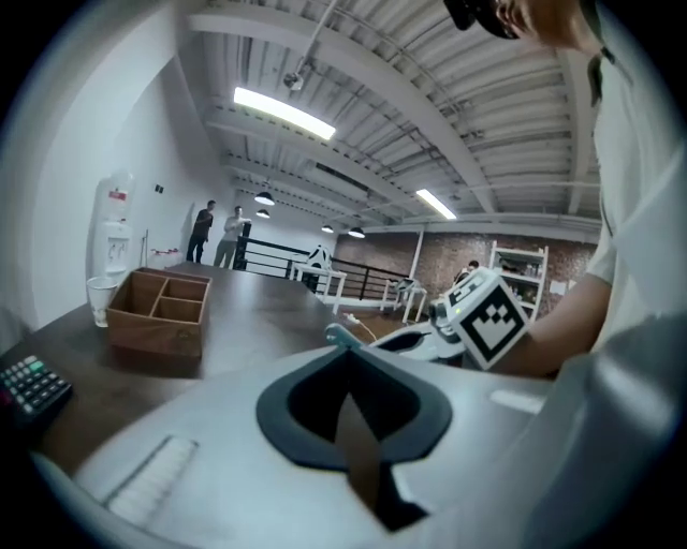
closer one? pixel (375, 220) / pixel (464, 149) pixel (464, 149)
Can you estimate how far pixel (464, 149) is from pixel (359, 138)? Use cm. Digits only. 160
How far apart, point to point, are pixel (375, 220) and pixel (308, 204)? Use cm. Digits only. 226
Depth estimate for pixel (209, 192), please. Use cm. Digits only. 297
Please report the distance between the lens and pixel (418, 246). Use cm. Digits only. 442
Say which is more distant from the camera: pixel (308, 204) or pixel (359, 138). pixel (308, 204)
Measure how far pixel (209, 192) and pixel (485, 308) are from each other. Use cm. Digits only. 477
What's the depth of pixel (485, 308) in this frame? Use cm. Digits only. 10
